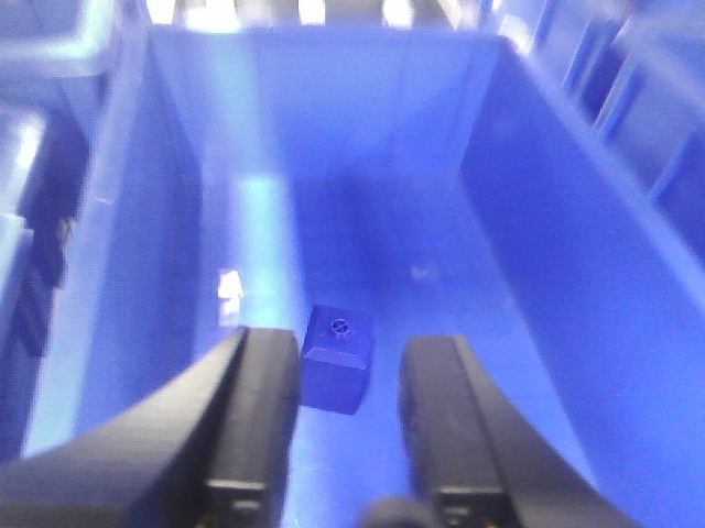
What's the camera's distance to the point at (193, 278) (inches)? Number only.
=> 19.2
Determine the distance from the point at (370, 450) to the point at (630, 41). Give it in inches. Number only.
=> 17.4
The point at (361, 444) is how far from the point at (655, 393) (inches)? Number only.
=> 7.6
What's the range from the camera to the point at (361, 444) (inches)? Number only.
=> 15.4
Report the depth value at the point at (630, 41). Give it in inches. Number only.
=> 20.4
Quick check: how far is the point at (193, 278) from the point at (567, 21) (inches)? Number only.
=> 19.5
What's the range from the camera to the point at (655, 393) (inches)? Number only.
=> 12.9
Could you estimate how far the point at (696, 222) is from the camera (inches)? Number only.
=> 17.9
